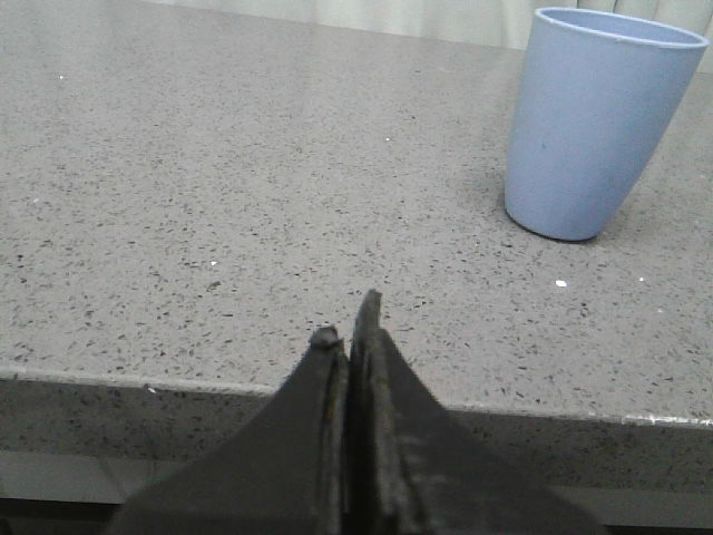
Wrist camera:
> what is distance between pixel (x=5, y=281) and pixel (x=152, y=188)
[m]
0.092
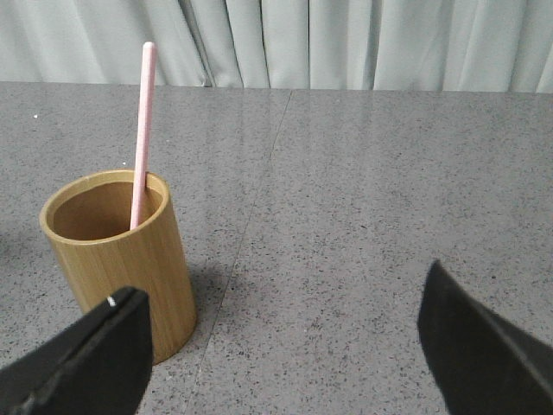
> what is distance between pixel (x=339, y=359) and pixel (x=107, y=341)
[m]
0.267
